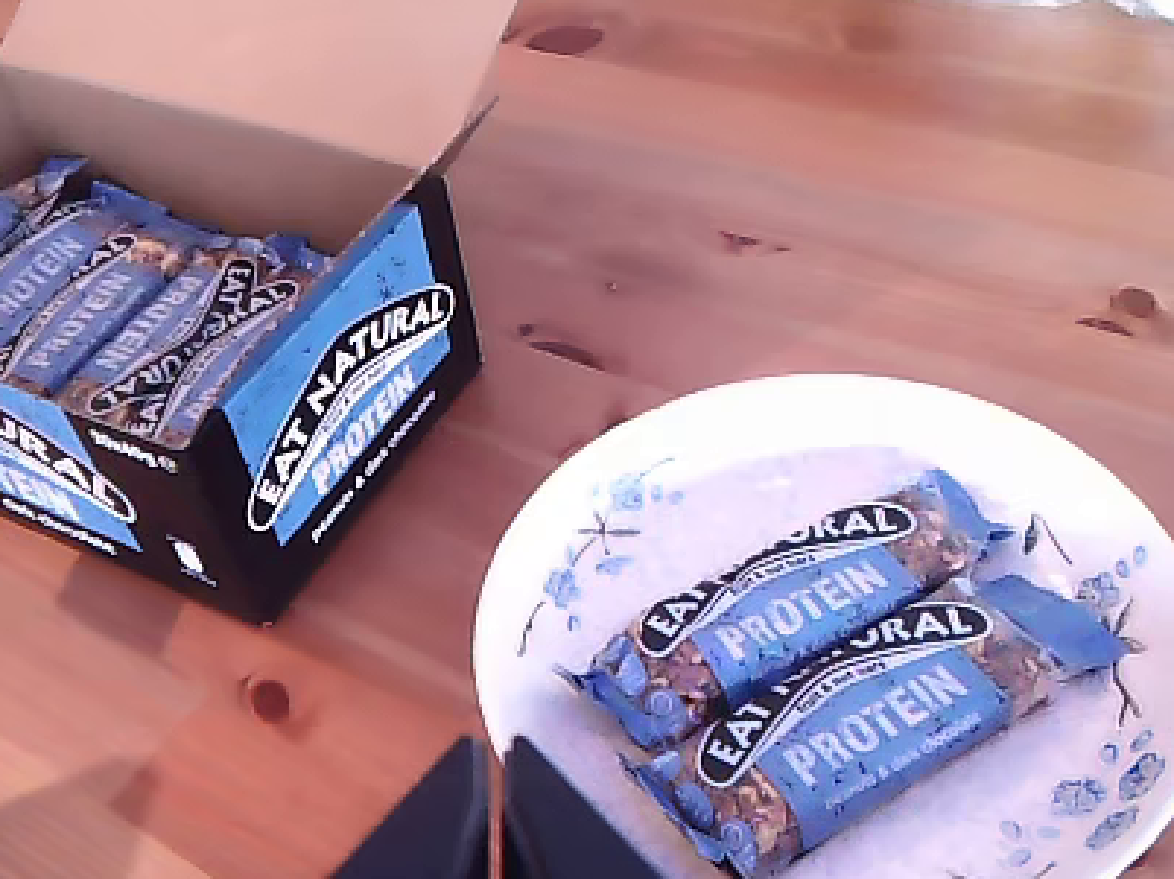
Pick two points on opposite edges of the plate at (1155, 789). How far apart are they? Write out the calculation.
Actual size ≈ 19.1 cm
Edges: (586, 448), (1128, 869)
Apparent size = √((1128 - 586)² + (869 - 448)²) = 686 px
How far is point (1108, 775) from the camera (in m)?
0.34
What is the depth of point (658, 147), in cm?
59.4
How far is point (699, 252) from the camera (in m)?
0.54
